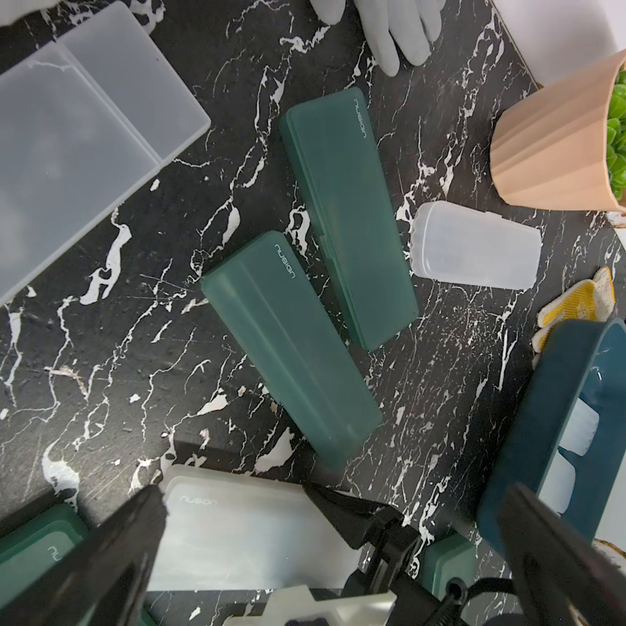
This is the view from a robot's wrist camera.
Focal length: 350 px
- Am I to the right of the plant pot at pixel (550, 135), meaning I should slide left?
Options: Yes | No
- No
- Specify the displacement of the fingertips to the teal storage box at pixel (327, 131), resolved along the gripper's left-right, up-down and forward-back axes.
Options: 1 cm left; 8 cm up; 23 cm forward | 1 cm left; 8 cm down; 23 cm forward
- 1 cm left; 8 cm up; 23 cm forward
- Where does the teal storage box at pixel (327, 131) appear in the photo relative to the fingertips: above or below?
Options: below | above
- above
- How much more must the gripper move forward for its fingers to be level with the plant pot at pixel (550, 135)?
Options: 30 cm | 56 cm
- 30 cm
